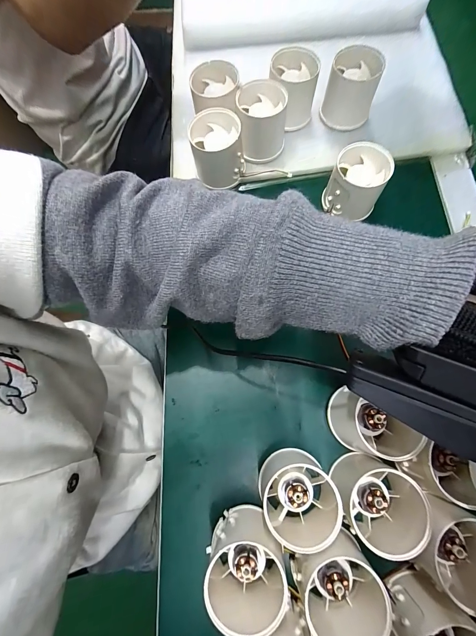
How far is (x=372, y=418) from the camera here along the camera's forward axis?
21.4cm

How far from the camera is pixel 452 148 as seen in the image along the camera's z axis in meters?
0.31

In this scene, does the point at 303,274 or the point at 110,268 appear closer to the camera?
the point at 303,274

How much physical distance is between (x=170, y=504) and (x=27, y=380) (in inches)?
6.14

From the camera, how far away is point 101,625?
2.647ft

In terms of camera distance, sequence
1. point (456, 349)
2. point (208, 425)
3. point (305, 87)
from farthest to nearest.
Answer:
1. point (305, 87)
2. point (208, 425)
3. point (456, 349)

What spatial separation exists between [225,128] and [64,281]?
23.3cm

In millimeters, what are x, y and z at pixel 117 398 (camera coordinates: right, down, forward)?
(-149, 99, 346)

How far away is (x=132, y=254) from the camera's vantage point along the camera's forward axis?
0.500 ft

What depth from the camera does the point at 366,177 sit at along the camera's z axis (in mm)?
271

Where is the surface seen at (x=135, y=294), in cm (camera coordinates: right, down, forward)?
(-6.8, -1.6, 18.5)

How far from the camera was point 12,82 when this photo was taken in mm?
462

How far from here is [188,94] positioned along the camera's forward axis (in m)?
0.33

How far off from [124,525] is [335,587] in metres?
0.28

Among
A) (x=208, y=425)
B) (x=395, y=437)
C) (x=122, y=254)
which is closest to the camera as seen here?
(x=122, y=254)

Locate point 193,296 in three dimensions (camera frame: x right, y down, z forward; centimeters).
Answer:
(-2.6, -1.3, 16.5)

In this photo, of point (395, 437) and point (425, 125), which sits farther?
point (425, 125)

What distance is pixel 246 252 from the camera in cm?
14.2

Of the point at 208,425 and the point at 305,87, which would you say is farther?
the point at 305,87

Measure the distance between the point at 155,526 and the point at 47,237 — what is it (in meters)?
0.41

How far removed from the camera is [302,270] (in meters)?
0.14

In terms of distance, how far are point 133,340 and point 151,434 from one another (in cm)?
16.4

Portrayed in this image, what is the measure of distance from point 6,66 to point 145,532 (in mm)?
733
